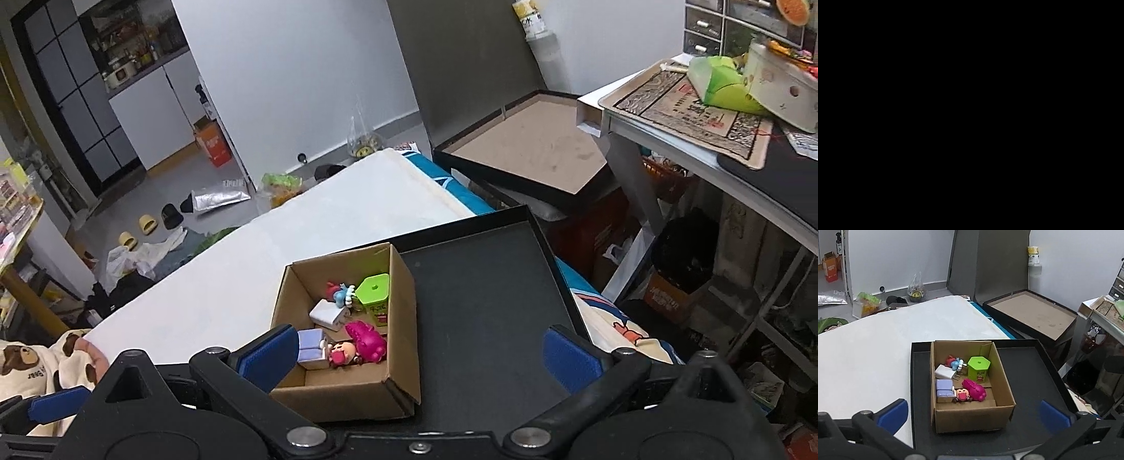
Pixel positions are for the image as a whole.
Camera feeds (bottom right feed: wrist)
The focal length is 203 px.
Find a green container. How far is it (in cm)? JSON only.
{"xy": [979, 370], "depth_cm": 48.6}
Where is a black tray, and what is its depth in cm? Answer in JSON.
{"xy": [1025, 361], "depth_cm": 62.3}
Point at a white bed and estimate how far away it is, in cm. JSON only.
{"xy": [868, 347], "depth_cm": 55.2}
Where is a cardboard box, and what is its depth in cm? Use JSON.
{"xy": [971, 386], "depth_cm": 46.7}
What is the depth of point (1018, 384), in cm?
54.9
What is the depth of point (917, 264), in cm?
156.2
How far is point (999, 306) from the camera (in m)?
0.919
